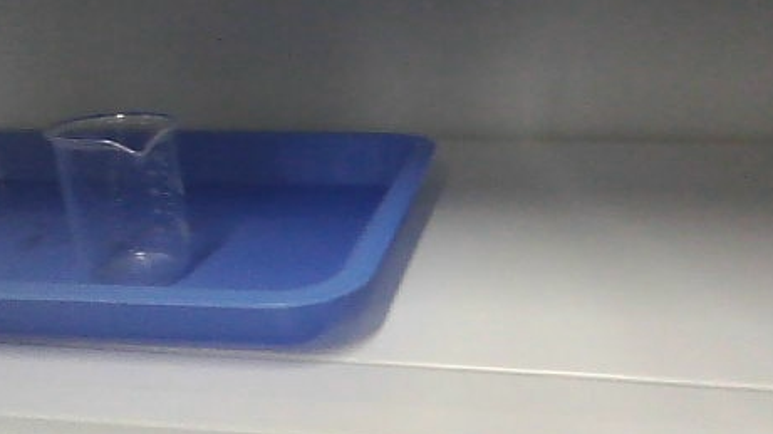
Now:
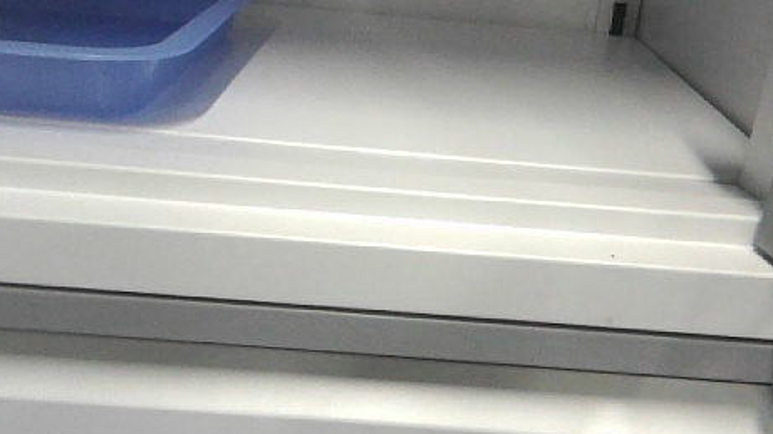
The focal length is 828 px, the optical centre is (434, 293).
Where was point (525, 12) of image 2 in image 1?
[707, 124]
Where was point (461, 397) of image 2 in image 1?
out of view
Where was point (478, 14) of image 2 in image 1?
[655, 130]
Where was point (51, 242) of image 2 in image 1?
out of view
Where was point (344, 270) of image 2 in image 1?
out of view
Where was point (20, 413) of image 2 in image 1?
out of view
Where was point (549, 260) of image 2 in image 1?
out of view
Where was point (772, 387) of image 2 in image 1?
out of view
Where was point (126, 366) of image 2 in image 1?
out of view
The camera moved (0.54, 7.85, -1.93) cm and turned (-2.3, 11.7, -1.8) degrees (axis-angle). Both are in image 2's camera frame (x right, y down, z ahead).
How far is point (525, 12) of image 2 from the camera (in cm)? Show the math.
Match in image 1: (707, 124)
Lens distortion: small
With the camera's turn undone = (707, 124) rotated by (2.3, -11.7, 1.8) degrees = (536, 103)
Parallax in y = 103 - 12 = 91 px
Pixels from centre = 103 - 293 = -190 px
Depth = (focal length * move down - pixels from centre * move ahead) / parallax = (828 * 7.85 - (-190) * (-1.93)) / 91 = (6499.8 - 366.7) / 91 = 6133.1 / 91 = 67.4 cm
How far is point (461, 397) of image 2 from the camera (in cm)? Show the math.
Match in image 1: out of view, so can't triangulate
Depth by eye ≈ 30.1 cm
